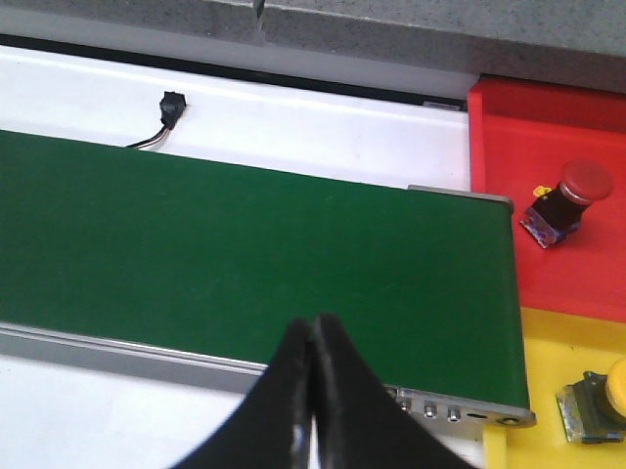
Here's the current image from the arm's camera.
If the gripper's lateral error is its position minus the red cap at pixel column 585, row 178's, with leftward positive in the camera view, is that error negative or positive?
Positive.
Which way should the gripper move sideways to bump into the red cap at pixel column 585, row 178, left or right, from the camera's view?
Right.
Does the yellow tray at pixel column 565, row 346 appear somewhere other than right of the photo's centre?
No.
